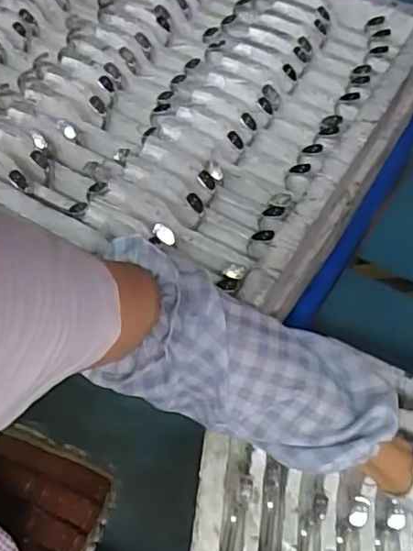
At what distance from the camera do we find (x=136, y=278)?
15.99 inches

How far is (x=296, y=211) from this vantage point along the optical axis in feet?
1.906

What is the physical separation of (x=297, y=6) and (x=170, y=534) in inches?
38.26

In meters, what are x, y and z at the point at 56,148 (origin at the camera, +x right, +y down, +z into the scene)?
(-0.171, -0.145, 0.645)

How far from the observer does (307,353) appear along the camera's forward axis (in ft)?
1.522

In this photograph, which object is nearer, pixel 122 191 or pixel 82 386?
pixel 122 191

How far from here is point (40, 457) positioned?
635 millimetres

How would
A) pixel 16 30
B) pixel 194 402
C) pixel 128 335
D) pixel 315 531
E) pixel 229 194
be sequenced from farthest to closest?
pixel 16 30 > pixel 229 194 > pixel 315 531 > pixel 194 402 > pixel 128 335

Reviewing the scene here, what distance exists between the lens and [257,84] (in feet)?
2.267

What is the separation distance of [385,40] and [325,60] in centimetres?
8.5

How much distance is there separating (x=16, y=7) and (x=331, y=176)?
19.22 inches

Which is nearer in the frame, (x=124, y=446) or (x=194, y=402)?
(x=194, y=402)

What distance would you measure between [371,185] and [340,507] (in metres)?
0.434

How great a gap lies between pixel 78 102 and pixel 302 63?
28.9 cm

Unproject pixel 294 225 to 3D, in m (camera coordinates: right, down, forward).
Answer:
(0.085, -0.049, 0.570)

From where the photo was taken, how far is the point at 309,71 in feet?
2.459

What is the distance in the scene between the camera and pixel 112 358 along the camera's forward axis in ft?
1.383

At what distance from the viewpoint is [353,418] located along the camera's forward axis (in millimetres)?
463

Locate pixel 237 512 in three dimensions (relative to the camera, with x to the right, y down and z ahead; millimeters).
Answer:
(28, 219, 539)

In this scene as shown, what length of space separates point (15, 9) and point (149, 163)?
13.44 inches

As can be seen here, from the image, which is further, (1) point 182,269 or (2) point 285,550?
(2) point 285,550

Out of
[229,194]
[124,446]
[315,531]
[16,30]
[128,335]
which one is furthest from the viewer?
[124,446]

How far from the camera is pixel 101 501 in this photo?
63.5cm
